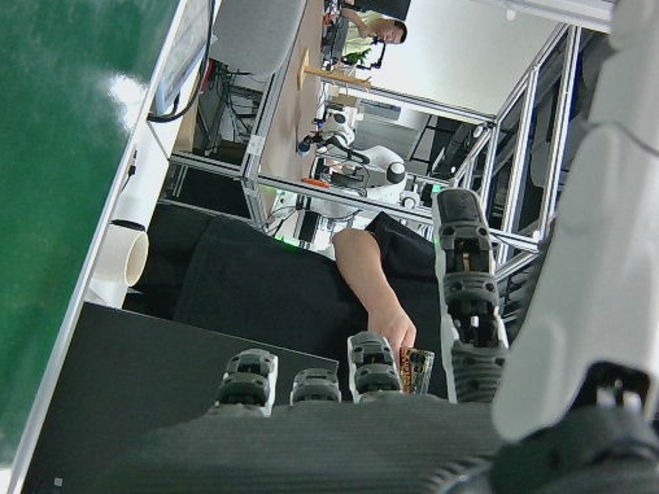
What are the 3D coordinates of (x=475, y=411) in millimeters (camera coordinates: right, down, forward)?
(26, 29, 106)

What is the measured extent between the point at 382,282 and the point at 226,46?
2.623ft

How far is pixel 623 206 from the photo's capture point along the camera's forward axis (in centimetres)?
8.3

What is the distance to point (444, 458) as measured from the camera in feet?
0.298

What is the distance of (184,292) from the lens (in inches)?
45.20

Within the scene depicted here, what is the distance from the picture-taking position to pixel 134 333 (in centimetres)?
60.7

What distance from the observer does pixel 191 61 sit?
3.771ft

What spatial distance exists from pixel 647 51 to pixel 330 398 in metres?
0.169

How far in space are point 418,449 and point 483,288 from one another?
0.363 ft

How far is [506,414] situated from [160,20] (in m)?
0.252

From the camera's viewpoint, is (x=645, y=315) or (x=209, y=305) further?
(x=209, y=305)

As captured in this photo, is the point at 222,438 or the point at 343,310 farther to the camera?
the point at 343,310

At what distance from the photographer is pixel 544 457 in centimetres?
8.2

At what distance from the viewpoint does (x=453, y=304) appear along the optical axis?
197 mm

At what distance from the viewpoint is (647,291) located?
0.080 metres

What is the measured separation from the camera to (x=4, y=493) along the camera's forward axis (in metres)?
0.240

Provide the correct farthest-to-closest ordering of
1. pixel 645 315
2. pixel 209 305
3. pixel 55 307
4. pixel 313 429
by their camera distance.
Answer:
pixel 209 305, pixel 55 307, pixel 313 429, pixel 645 315

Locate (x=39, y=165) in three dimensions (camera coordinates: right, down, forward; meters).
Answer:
(-0.096, -0.027, 0.199)

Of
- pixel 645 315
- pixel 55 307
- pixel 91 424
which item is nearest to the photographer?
pixel 645 315

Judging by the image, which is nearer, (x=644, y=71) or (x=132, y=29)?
(x=644, y=71)

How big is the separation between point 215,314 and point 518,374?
109.2 cm

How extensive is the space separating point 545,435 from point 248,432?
4.7 cm

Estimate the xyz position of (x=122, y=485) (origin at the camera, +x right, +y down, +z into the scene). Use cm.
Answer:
(-3.1, 3.5, 8.9)
